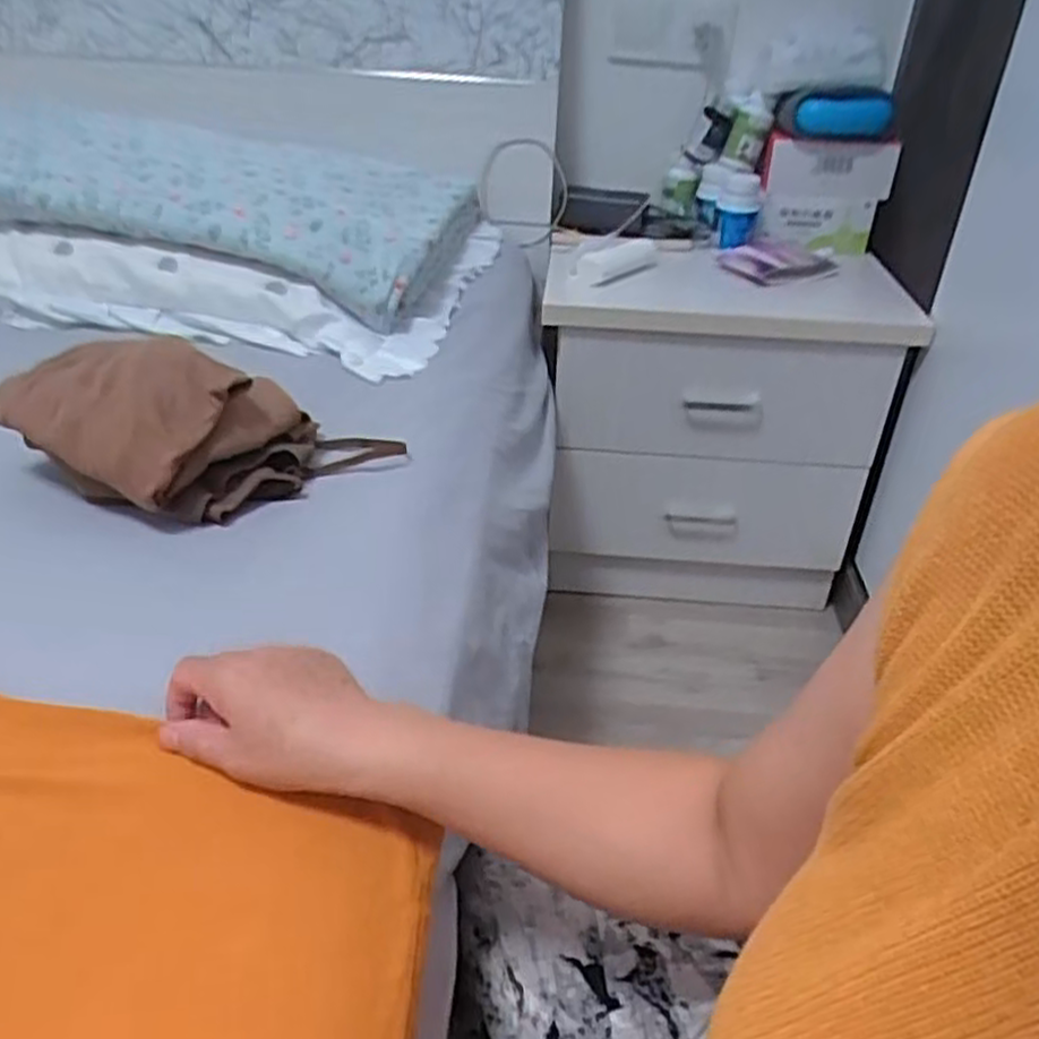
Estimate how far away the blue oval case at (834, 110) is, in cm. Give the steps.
Edges: (775, 113), (895, 113)
Real size ~ 16.5 cm
Size in the image = 895 - 775 = 120 px
Focal length ~ 840 px
Depth = focal length * real size / size in the image = 840 * 16.5 / 120 = 115.5 cm
